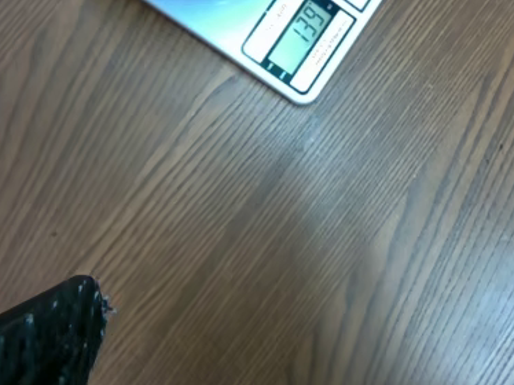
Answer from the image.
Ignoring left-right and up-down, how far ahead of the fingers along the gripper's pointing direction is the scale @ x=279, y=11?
9.8 in or so.
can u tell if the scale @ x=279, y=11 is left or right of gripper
Going by the photo, left.
